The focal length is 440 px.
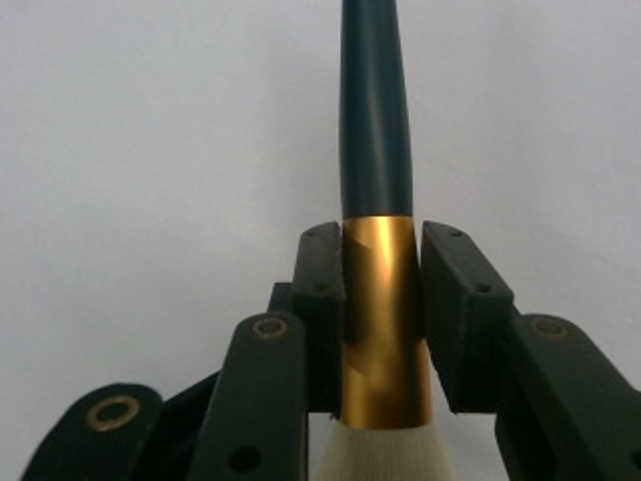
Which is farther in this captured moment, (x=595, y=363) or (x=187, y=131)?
(x=187, y=131)

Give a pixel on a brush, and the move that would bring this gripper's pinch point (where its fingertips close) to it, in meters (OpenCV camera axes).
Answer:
(375, 201), offset (-0.002, -0.015, -0.021)

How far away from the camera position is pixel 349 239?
0.307ft

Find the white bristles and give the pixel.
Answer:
[381, 455]

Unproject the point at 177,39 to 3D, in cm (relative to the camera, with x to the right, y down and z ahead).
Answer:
(-6.5, -9.2, 20.2)

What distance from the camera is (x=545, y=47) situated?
169 mm

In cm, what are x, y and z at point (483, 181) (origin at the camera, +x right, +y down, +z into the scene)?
(6.2, -2.2, 16.1)

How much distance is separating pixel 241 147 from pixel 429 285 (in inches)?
4.65

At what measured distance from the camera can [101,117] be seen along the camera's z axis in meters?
0.199

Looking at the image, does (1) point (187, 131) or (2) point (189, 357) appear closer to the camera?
(2) point (189, 357)

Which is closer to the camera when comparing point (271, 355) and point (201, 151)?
point (271, 355)

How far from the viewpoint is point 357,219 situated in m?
0.092

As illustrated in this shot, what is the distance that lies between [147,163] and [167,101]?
1.17 inches

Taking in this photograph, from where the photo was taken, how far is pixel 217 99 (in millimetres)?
191

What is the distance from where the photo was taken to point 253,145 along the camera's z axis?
182 mm

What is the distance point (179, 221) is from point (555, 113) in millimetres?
154

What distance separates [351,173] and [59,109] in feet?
0.572

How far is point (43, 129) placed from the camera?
203 mm

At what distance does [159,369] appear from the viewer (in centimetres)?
16.7
